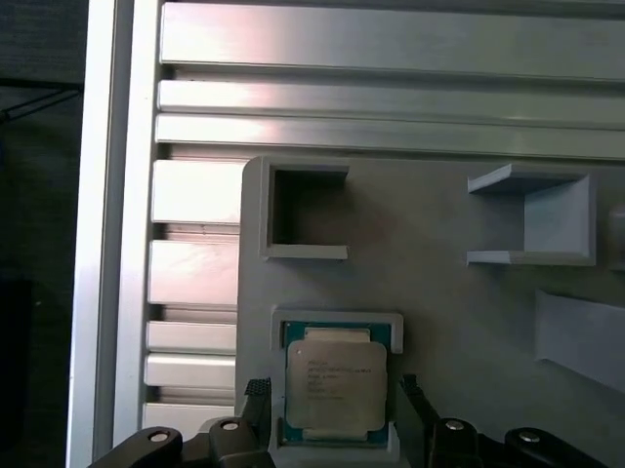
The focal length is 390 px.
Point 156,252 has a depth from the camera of 8in.
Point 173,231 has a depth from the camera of 8in.
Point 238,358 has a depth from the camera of 7in.
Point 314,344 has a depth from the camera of 7in.
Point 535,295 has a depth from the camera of 7in.
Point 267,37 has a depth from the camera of 8in.
